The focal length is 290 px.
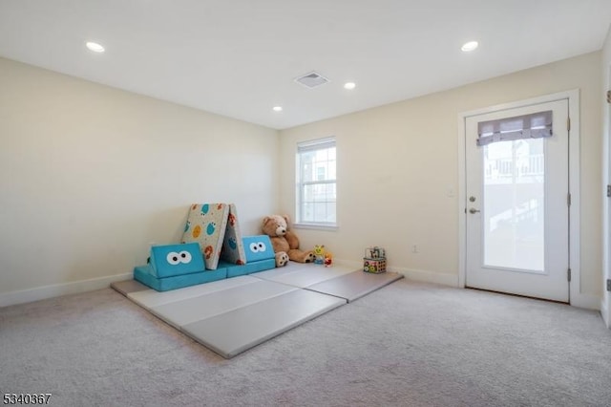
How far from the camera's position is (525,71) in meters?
3.04

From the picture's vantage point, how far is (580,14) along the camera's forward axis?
218cm

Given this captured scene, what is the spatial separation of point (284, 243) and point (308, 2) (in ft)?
11.8

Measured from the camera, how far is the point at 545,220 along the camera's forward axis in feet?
9.57

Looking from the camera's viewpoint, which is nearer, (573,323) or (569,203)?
(573,323)

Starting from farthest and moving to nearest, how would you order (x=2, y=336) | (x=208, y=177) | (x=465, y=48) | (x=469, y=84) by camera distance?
(x=208, y=177), (x=469, y=84), (x=465, y=48), (x=2, y=336)

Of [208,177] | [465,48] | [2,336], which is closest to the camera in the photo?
[2,336]

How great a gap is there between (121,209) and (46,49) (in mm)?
1737

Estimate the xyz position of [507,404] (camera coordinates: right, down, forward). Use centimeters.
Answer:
(100, 99, 143)

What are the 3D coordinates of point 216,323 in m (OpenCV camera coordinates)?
(-0.71, 0.96, 2.31)

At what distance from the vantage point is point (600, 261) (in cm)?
266

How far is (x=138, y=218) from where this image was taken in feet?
12.1

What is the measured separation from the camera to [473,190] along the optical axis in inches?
133

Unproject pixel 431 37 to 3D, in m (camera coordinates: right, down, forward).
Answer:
(1.08, -1.41, 2.47)

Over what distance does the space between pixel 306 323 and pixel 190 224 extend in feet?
8.06

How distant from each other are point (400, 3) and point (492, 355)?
2.48 m

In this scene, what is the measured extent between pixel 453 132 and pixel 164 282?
12.4 feet

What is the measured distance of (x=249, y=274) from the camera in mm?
3926

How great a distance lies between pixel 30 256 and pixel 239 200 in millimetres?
2614

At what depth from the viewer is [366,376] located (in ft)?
5.47

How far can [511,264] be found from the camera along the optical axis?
312cm

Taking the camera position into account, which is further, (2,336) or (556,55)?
(556,55)

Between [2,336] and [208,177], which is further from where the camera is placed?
[208,177]
